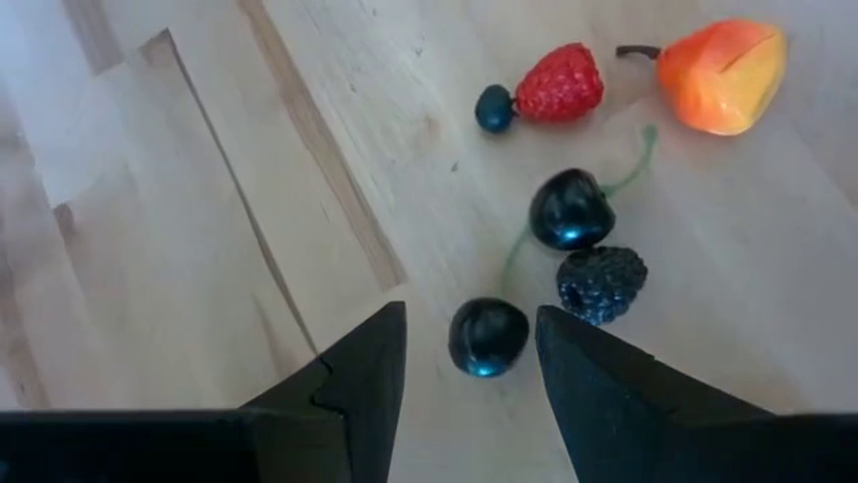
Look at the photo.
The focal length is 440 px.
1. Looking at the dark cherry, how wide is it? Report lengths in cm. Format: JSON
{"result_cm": 2.2}
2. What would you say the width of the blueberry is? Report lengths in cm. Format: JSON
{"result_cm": 1.3}
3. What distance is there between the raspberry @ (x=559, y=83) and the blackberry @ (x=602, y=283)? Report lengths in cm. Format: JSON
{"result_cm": 6.3}
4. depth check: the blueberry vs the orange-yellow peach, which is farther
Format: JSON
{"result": "blueberry"}
